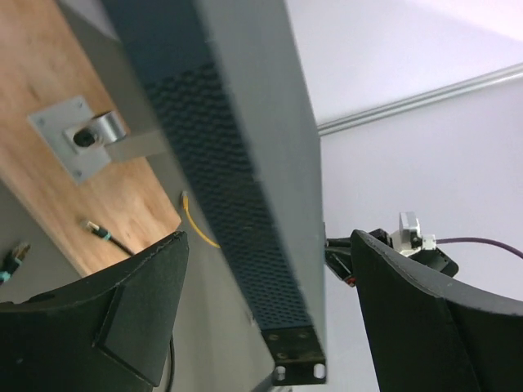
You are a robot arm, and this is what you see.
Horizontal alignment with the small silver bracket located at 86,140 requires moving which way, left or right?
Left
Tool tip moves 6.8 inches along its heading. Still short of the small silver bracket located at 86,140 afterwards?
Yes
